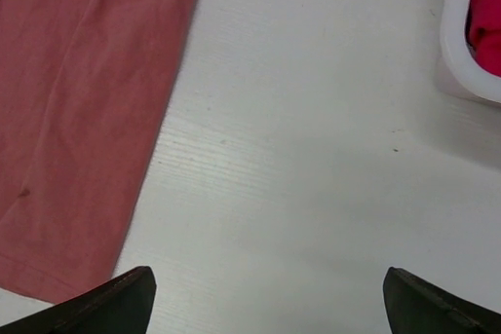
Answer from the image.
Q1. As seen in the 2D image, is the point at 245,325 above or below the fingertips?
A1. Below.

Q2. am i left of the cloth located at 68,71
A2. No.

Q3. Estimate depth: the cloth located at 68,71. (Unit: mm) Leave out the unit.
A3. 305

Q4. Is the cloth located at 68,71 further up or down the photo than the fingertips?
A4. Up.

